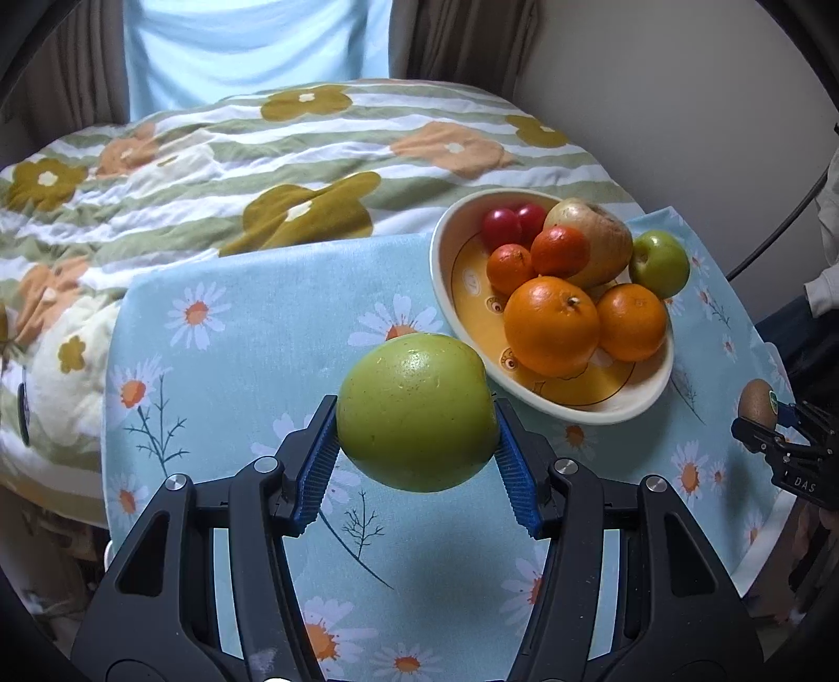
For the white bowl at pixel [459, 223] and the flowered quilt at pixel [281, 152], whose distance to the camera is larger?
Comparing the white bowl at pixel [459, 223] with the flowered quilt at pixel [281, 152], the object at greater depth is the flowered quilt.
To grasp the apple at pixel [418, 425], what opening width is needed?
The real width of the apple at pixel [418, 425] is roughly 5.1 centimeters.
